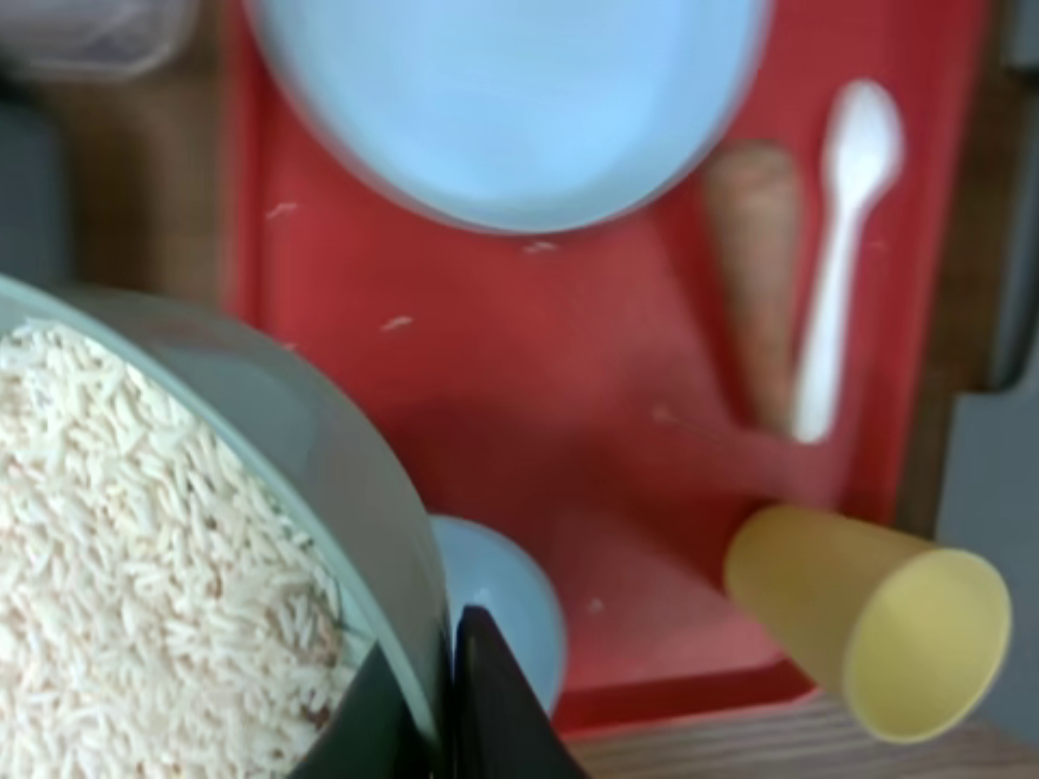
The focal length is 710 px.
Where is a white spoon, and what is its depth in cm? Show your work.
Position in the image: (862, 161)
Endpoints: (805, 443), (877, 84)
Apparent span = √((877 − 805)² + (443 − 84)²) = 366 px
Real span ≈ 15.8 cm
Depth = focal length × real span / apparent span = 710 × 15.8 / 366 = 30.7 cm
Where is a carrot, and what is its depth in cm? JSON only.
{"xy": [752, 180], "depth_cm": 25.9}
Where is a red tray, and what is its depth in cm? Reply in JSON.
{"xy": [529, 358], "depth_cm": 28.3}
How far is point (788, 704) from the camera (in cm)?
33.6
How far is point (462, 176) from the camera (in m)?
0.26
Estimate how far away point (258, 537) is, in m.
0.12
